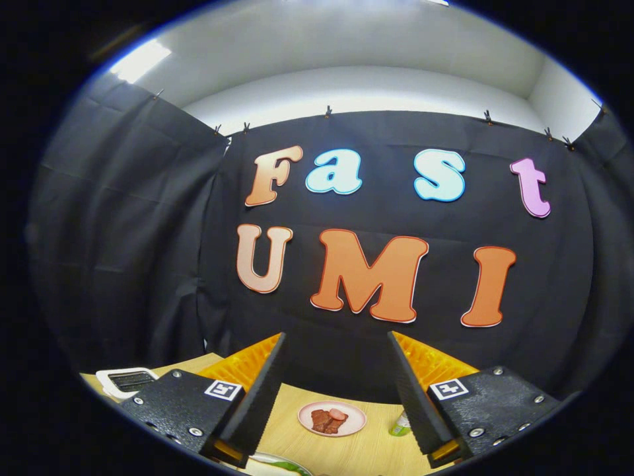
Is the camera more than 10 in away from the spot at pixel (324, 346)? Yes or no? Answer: Yes.
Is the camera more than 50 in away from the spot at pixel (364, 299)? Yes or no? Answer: No.
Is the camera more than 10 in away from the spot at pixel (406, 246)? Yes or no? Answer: Yes.
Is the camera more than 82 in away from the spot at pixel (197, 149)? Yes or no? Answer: No.
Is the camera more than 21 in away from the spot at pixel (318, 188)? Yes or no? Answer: Yes.
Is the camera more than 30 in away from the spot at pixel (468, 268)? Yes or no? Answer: No.
